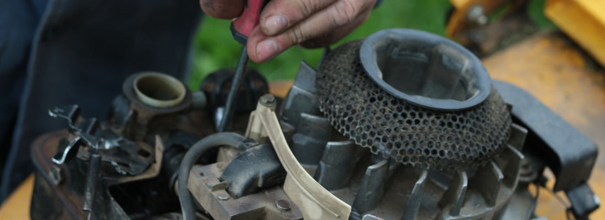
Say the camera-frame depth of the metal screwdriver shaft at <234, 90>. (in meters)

Roughly 0.533 meters.

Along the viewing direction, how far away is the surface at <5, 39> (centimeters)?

The depth is 69.8 centimeters.

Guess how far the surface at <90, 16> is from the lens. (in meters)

The surface at <90, 16> sits about 0.740 meters away.

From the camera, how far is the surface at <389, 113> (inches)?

Roughly 18.0 inches from the viewpoint.

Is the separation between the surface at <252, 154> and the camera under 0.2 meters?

No.

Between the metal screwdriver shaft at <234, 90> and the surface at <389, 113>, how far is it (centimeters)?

That's roughly 12.8 centimeters.

